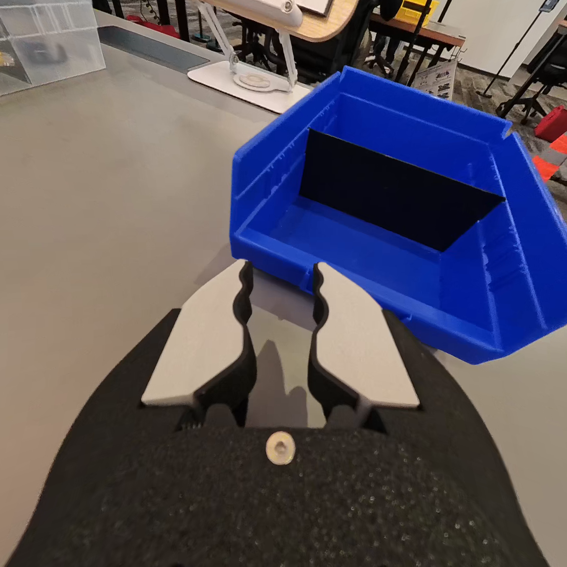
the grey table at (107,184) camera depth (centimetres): 25.5
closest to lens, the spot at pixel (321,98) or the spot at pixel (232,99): spot at pixel (321,98)
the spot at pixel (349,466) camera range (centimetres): 4.7
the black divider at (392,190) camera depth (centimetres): 24.9
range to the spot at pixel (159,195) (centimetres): 25.9
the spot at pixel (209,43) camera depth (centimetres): 282.4
